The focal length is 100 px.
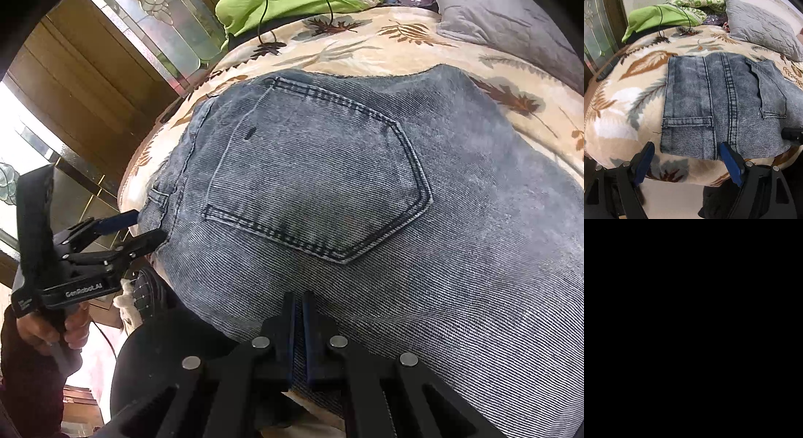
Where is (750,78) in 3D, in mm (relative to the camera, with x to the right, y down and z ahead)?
(99, -55, 155)

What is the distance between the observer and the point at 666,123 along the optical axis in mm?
130

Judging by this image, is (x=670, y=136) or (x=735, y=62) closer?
(x=670, y=136)

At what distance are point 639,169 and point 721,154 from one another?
8.4 cm

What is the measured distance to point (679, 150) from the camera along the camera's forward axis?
0.386 ft

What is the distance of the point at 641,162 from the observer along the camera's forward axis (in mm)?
71

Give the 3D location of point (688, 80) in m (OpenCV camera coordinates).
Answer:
(-0.008, -0.045, 0.155)

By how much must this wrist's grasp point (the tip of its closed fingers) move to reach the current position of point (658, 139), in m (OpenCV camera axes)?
(-0.042, 0.001, 0.013)

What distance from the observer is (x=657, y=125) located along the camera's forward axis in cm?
15.0

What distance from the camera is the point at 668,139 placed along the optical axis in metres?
0.12

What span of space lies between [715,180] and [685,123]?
0.11 metres

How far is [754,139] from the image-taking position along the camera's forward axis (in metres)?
0.12

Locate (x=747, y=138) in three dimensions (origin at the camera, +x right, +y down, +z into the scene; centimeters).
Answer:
(7.2, 3.8, 12.0)

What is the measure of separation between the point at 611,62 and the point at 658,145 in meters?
0.38

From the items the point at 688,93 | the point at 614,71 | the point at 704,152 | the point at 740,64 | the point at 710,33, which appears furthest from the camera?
the point at 710,33

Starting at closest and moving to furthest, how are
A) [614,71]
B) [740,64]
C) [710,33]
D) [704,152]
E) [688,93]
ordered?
[704,152]
[688,93]
[740,64]
[614,71]
[710,33]

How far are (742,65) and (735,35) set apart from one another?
0.43m

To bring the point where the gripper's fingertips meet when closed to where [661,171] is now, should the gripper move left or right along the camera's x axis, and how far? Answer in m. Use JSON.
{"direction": "left", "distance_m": 0.037}

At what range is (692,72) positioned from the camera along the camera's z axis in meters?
0.16

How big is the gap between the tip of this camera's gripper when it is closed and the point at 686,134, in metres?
0.01

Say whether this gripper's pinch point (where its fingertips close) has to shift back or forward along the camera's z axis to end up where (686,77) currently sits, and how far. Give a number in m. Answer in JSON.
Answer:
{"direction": "forward", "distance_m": 0.030}

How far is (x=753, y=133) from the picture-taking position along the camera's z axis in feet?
0.40

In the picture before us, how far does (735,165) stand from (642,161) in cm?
7.9

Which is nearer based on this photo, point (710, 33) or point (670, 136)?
point (670, 136)

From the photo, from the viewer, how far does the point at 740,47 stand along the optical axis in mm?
350

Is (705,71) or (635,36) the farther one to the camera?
(635,36)

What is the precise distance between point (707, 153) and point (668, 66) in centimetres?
15.9
